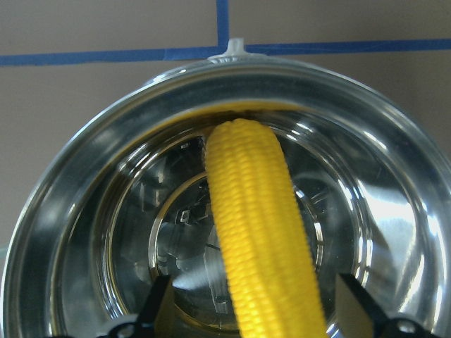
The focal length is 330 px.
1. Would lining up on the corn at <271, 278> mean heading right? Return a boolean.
true
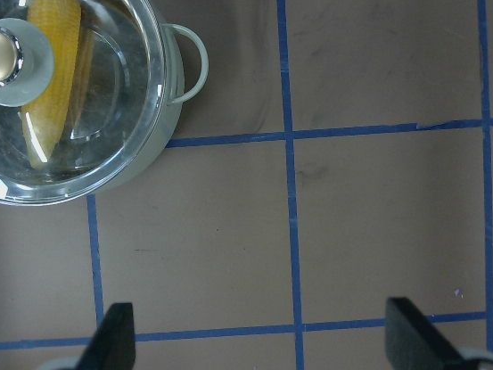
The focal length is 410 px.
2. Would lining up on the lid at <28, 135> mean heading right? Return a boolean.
false
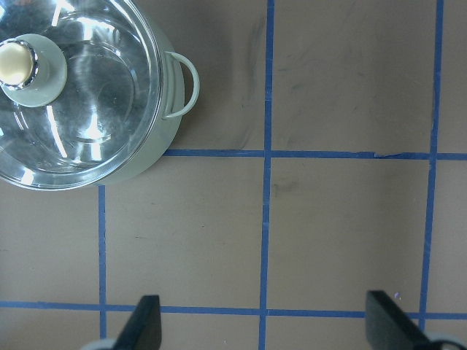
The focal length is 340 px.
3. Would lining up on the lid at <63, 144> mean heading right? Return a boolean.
false
